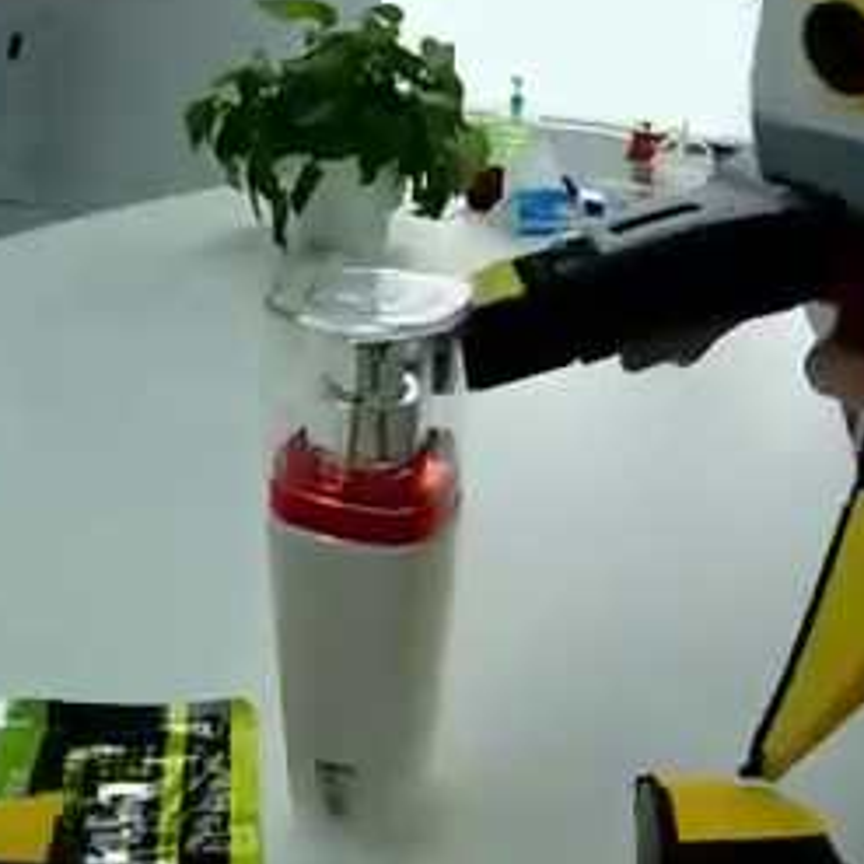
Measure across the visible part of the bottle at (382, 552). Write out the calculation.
Real size ~ 4.1 cm
Opposite edges: (269, 549), (454, 555)
Size in pixels = sqrt((454 - 269)**2 + (555 - 549)**2) = 185 px
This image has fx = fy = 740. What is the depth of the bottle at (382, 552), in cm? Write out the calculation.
Distance from the camera = focal length * real size / size in pixels = 740 * 4.1 / 185 = 16.4 cm
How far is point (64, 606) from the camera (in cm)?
30.7
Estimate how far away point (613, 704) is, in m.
0.264
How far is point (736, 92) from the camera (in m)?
1.868
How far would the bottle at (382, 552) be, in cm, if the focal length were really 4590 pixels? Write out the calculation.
Distance from the camera = focal length * real size / size in pixels = 4590 * 4.1 / 185 = 101.7 cm
